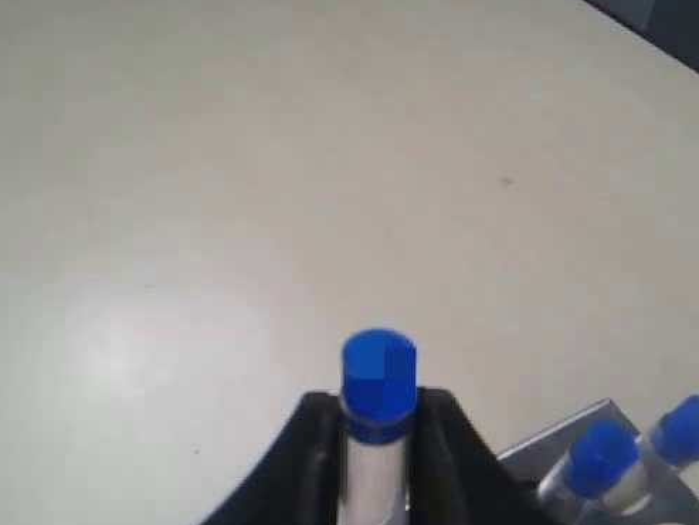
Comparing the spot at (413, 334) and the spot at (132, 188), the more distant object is the spot at (132, 188).
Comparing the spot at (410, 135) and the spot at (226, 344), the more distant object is the spot at (410, 135).
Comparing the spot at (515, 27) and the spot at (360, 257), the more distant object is the spot at (515, 27).
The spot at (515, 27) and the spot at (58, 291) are 38.6 cm apart.
